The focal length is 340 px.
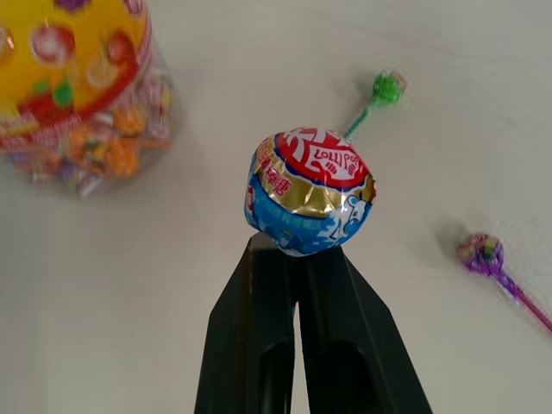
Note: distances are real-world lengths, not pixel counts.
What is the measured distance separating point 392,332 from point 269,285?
25 millimetres

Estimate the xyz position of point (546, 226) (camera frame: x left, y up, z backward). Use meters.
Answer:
(-0.183, -0.013, -0.223)

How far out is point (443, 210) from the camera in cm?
23.3

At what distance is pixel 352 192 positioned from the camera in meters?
0.070

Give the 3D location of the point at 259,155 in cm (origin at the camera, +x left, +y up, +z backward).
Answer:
(0.3, 1.2, -7.7)

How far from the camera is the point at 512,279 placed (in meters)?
0.211

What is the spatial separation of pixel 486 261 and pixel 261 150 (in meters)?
0.181

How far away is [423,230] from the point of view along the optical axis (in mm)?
228

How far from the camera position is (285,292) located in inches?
2.67

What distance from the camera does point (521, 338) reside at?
0.658ft

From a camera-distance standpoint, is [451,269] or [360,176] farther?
[451,269]

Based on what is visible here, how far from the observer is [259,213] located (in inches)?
2.80

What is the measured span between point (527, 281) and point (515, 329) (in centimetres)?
3.2

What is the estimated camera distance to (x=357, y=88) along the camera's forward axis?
0.842 feet

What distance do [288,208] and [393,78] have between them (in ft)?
0.683

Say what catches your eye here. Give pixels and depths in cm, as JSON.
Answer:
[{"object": "purple lollipop", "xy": [480, 254], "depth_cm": 20.0}, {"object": "blue lollipop", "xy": [310, 191], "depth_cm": 6.7}]

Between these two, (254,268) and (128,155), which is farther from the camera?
(128,155)
